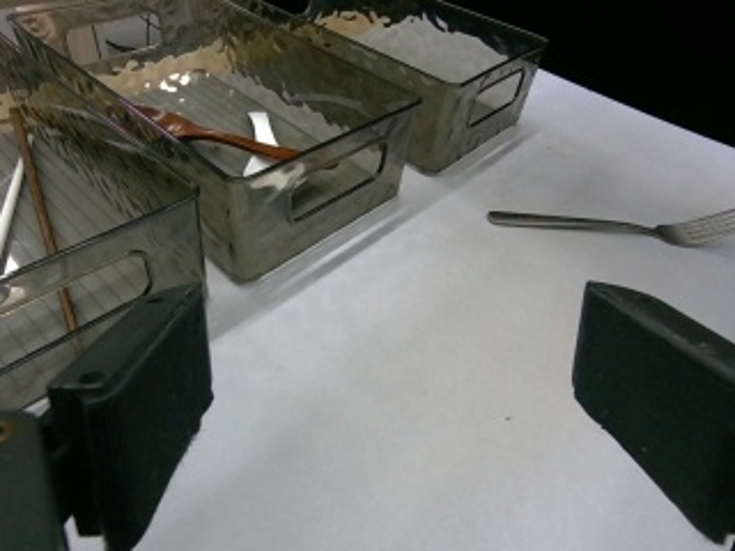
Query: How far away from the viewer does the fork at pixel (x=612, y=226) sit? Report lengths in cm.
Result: About 38.2 cm.
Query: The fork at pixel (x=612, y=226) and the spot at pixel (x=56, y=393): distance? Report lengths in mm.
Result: About 394 mm.
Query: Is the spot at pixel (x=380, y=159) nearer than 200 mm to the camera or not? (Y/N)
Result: N.
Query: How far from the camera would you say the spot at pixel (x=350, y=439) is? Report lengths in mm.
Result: About 236 mm.
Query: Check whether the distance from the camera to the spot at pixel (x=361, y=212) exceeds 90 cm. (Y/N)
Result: N.
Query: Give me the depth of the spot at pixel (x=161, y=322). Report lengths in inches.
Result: About 3.1 in.
